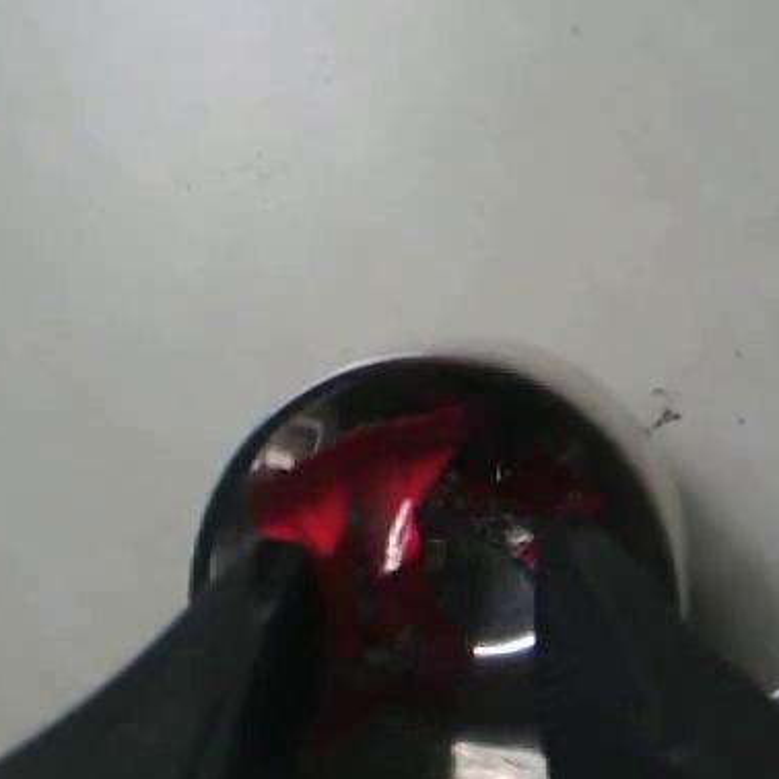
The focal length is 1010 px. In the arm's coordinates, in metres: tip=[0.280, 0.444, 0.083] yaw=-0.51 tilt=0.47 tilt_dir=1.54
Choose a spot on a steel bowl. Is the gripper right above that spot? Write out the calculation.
Steel bowl: at (446, 777)
Where the gripper would land: (429, 584)
Offset right in the image ≈ -0.001 m
Offset up in the image ≈ -0.027 m
Image right, in the arm's axes = (cos(yaw), sin(yaw)) = (cos(-0.51), sin(-0.51)) = (0.873, -0.488)
Image up, in the arm's axes = (-sin(yaw), cos(yaw)) = (0.488, 0.873)
Move = offset right * image right + offset up * image up = -0.001 * (0.873, -0.488) + (-0.027) * (0.488, 0.873) = (-0.014, -0.023) m
Goal = tip + move = (0.280, 0.444) + (-0.014, -0.023) = (0.266, 0.421) m
Length of the move = sqrt((-0.014)^2 + (-0.023)^2) = 0.027 m
Lined up (within 0.02 m)? 0.027 >= 0.02, so no
